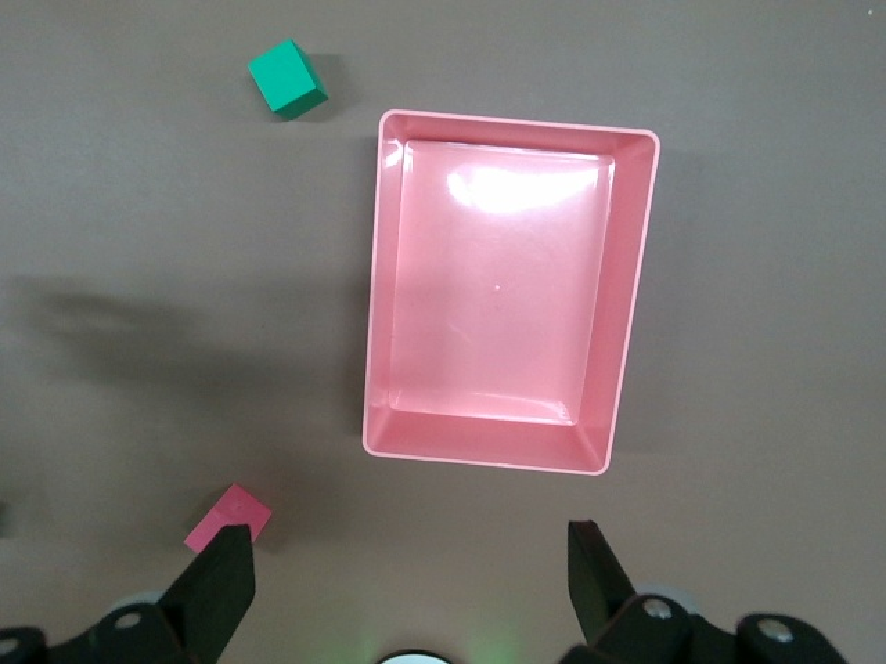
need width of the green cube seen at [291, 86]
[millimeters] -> Approximately 52 millimeters.
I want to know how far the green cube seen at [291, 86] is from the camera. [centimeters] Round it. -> Maybe 50 centimeters.
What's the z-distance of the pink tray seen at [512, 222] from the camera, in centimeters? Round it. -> The pink tray seen at [512, 222] sits about 57 centimeters away.
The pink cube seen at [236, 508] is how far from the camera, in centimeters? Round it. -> Maybe 62 centimeters.
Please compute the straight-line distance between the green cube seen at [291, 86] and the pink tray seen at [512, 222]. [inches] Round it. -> Estimated: 10 inches.
